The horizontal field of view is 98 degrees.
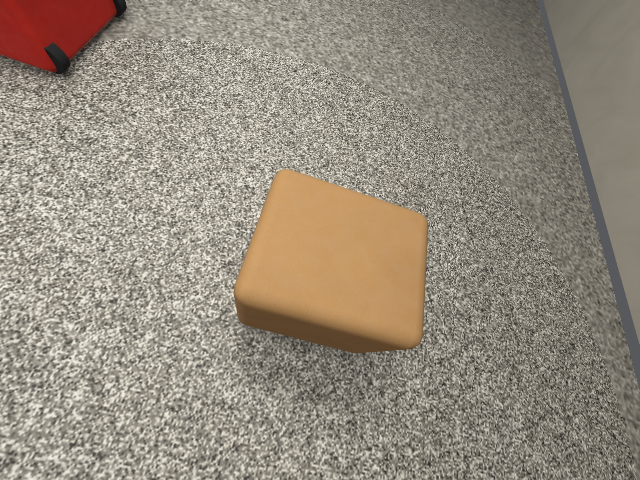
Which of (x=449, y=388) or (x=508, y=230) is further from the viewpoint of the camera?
(x=508, y=230)

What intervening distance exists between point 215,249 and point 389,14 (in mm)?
2717

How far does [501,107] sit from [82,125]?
3014 mm

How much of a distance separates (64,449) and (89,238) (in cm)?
78.7

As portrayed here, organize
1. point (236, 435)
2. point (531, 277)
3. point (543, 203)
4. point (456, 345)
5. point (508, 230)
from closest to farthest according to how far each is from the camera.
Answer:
point (236, 435), point (456, 345), point (531, 277), point (508, 230), point (543, 203)

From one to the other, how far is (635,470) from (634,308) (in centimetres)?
94.4

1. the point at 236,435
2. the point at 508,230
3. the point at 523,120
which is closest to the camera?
the point at 236,435

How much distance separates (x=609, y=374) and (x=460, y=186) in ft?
4.506

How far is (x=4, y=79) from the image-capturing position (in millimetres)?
1428

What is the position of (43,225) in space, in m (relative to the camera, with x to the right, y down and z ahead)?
(-1.197, -0.063, 1.208)

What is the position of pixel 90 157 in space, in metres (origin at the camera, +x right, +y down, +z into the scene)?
(-1.131, -0.407, 1.375)

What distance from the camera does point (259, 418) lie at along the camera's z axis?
112.1 cm

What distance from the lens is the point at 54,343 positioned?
41.70 inches

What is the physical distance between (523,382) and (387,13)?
3.082m

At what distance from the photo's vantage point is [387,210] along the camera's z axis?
0.991 m

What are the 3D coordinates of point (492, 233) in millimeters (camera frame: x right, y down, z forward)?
(1122, -42, 1816)

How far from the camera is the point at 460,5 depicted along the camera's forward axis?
3003 millimetres

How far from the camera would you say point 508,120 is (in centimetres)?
236.7

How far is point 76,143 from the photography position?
1386 millimetres

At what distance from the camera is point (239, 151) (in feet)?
5.241

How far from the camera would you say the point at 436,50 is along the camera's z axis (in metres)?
2.530

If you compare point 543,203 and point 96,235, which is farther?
point 543,203

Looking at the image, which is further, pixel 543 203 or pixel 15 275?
pixel 543 203
